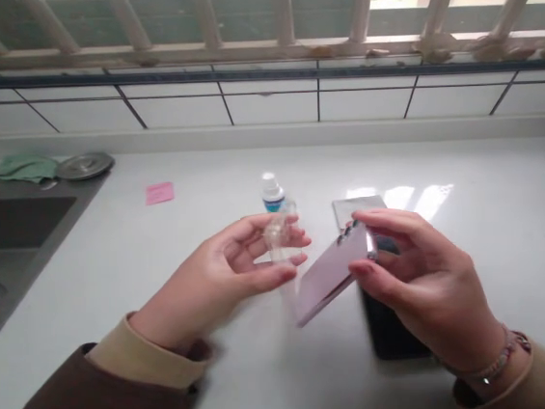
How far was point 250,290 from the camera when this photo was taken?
0.253m

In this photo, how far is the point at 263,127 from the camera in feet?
1.726

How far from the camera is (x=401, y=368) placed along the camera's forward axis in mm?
308

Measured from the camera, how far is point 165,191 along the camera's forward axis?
51.9 centimetres

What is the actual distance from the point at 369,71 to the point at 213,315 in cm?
43.3

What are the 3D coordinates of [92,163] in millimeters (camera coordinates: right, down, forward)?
(-306, -100, 568)

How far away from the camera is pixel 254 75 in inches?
16.68

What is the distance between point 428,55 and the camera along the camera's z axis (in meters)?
0.370

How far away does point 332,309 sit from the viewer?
1.177ft

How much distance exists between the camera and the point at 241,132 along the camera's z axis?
0.535 m

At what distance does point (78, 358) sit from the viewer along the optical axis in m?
0.284

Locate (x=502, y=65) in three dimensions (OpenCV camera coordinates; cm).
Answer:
(33.6, -26.8, 37.8)

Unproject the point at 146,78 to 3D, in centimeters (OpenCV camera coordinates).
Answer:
(-18.2, -24.7, 44.6)
